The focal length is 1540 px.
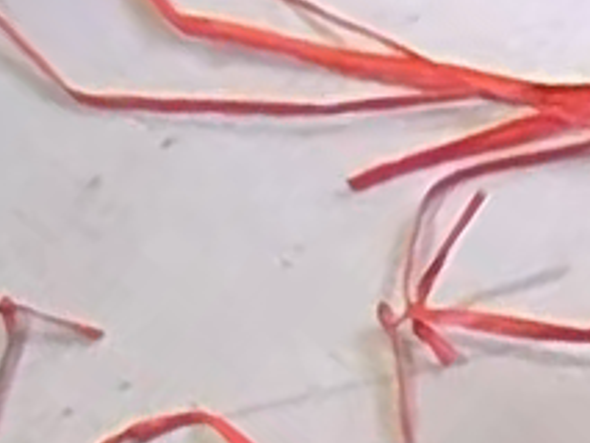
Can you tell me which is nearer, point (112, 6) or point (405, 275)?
point (405, 275)

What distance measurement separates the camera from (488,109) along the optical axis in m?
0.685

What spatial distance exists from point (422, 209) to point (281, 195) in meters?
0.061

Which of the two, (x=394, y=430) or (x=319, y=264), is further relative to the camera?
(x=319, y=264)

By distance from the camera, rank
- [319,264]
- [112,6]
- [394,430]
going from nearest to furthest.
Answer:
1. [394,430]
2. [319,264]
3. [112,6]

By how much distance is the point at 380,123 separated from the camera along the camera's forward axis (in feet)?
2.252

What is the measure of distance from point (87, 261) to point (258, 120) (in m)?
0.115

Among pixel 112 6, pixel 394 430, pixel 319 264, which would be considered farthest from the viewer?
pixel 112 6

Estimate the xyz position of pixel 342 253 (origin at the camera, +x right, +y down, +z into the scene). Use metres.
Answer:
(0.019, 0.013, 0.630)

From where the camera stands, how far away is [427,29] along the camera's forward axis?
739 mm

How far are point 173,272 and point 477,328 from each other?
0.418 feet

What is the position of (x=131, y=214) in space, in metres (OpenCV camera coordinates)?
(-0.069, -0.003, 0.660)

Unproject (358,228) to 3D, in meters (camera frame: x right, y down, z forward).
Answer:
(0.027, 0.003, 0.639)

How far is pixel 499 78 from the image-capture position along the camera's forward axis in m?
0.702

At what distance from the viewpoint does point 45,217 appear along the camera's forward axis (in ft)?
2.154

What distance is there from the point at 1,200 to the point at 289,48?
0.549 feet

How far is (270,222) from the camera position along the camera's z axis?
64.6 cm

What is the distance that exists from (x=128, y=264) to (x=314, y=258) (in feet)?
0.251

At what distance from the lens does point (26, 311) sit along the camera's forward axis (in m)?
0.613

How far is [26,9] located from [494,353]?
1.038 feet

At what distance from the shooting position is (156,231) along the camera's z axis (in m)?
0.652

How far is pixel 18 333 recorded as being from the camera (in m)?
0.608
